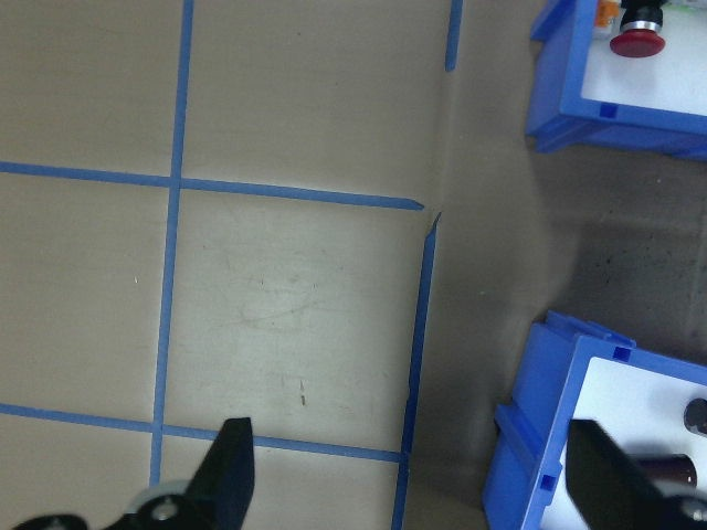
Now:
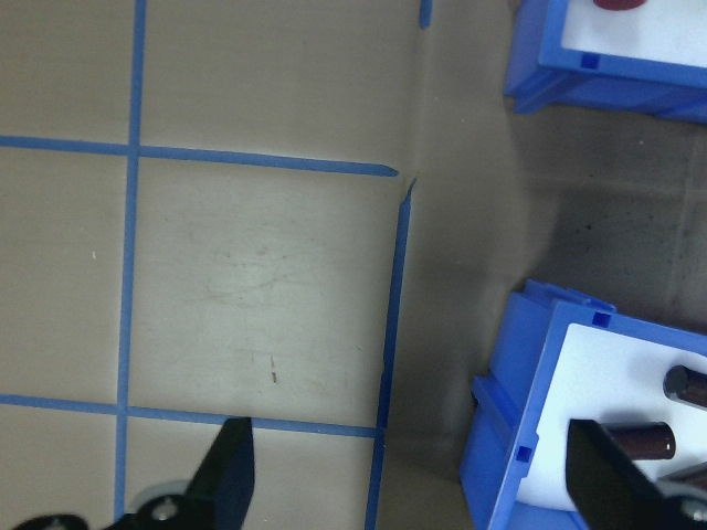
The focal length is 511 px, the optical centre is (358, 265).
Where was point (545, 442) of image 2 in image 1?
hidden
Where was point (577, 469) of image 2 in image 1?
on the gripper
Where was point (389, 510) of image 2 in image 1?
out of view
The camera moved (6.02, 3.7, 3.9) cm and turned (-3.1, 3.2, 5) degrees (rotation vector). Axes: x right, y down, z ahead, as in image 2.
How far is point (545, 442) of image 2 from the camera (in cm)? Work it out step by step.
Match in image 1: hidden, so can't triangulate
Depth ≈ 42.7 cm
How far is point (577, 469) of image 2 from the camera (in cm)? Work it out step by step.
Match in image 1: it moves with the camera, so can't triangulate
Depth ≈ 13.2 cm
